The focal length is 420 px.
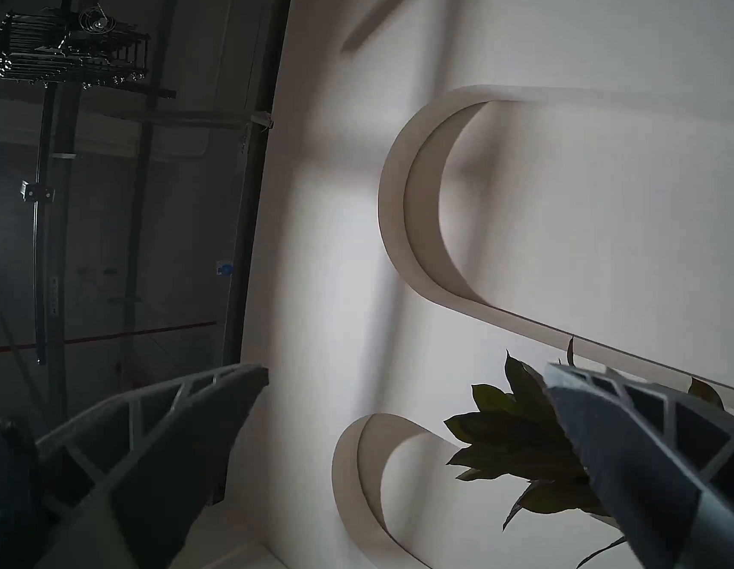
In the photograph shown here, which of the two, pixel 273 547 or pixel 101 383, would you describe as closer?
pixel 273 547

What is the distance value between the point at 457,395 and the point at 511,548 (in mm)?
718

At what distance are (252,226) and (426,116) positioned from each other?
117.2 cm

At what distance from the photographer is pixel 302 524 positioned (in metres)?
2.160

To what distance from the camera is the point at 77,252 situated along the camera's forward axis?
130.57 inches

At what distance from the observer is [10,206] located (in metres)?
2.845

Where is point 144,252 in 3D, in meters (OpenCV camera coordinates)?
(-1.978, -0.271, 3.680)

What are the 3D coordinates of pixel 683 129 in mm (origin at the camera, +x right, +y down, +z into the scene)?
(975, -475, 1098)

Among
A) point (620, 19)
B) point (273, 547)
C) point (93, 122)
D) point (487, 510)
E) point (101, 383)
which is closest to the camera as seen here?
point (620, 19)

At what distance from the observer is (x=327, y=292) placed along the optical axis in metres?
1.910

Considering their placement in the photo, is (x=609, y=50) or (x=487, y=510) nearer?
(x=609, y=50)

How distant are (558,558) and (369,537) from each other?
0.918 m

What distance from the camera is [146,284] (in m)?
3.757

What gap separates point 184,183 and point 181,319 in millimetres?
1281

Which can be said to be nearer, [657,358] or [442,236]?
[657,358]

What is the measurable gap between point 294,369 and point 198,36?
3155mm

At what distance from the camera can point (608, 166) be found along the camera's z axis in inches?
49.78

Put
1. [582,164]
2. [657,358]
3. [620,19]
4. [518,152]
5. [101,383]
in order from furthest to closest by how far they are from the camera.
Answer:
[101,383] > [518,152] > [582,164] > [657,358] > [620,19]

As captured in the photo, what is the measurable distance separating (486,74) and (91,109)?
3142mm

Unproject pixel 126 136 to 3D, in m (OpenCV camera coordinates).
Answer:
(-1.992, -1.184, 3.286)

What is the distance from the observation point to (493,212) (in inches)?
61.34

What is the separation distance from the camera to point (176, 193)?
3733 mm

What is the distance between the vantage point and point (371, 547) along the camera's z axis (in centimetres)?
195.2
